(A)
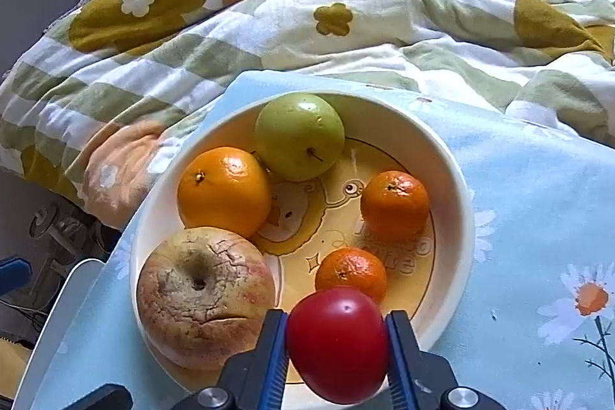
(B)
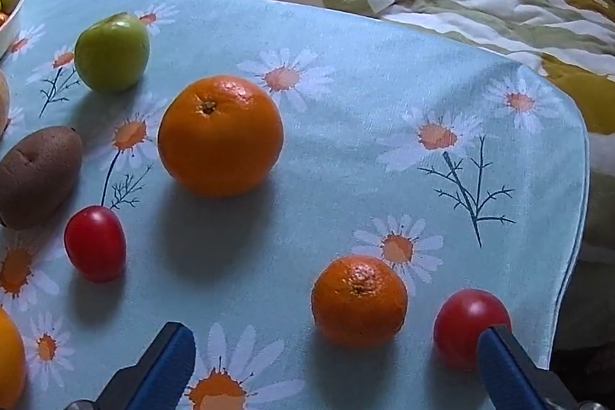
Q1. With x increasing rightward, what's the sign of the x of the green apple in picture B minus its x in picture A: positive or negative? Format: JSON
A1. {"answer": "negative"}

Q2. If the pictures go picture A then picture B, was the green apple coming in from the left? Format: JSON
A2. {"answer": "no"}

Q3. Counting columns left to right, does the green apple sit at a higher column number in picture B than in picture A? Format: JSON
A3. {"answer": "no"}

